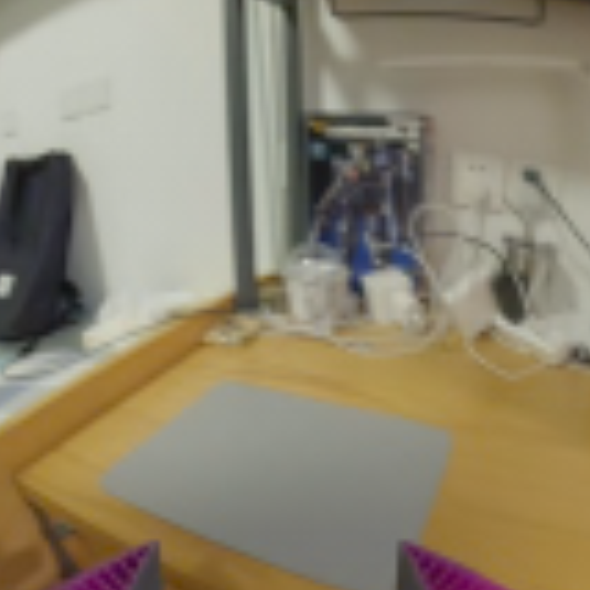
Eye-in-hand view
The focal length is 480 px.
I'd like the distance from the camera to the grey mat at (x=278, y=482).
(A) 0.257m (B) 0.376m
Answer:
(B) 0.376m
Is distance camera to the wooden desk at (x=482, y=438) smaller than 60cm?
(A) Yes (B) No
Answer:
(A) Yes
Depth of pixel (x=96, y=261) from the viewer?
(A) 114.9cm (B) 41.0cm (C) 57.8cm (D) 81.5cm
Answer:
(A) 114.9cm
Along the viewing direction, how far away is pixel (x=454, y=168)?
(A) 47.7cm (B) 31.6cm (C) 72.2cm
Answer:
(C) 72.2cm
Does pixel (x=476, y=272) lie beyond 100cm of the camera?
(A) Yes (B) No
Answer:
(B) No
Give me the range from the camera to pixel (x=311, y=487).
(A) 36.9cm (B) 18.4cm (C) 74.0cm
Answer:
(A) 36.9cm
